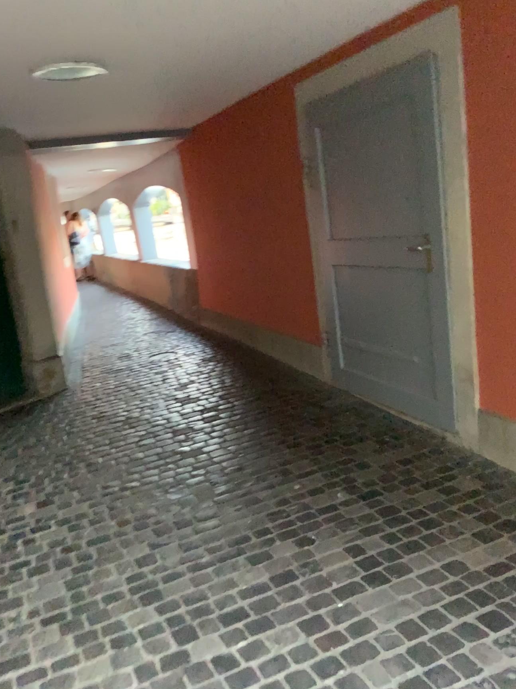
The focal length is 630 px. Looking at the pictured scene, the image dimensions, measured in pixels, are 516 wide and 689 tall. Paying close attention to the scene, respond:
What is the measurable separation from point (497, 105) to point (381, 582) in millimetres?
1968

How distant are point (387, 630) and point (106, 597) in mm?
1025

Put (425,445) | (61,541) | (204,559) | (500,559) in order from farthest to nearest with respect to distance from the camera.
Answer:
(425,445), (61,541), (204,559), (500,559)

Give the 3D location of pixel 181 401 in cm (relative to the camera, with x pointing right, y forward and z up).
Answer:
(-55, 457, -40)

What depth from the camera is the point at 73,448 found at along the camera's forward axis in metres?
3.90

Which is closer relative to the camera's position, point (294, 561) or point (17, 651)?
point (17, 651)

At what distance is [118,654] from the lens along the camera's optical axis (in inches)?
80.5

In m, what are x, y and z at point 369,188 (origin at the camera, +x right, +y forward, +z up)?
(0.63, 3.60, 0.89)

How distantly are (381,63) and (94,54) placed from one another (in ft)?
4.70

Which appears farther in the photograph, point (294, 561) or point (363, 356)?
point (363, 356)

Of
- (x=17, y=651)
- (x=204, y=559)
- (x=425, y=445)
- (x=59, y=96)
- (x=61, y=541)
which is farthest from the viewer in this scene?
(x=59, y=96)

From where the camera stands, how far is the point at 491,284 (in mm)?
2866

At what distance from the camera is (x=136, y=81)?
3.63 metres

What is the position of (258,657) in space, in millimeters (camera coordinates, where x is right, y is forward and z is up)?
(3, 1960, -966)

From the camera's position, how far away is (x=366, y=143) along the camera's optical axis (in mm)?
3538

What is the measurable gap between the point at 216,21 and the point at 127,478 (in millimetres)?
2262

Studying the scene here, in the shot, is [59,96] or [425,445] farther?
[59,96]

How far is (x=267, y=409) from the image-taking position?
13.7 ft

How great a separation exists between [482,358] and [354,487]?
34.1 inches

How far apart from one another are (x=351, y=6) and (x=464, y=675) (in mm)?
2640

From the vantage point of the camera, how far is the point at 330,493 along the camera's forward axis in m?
2.95

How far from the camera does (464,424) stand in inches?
128

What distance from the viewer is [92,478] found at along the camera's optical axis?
3427mm
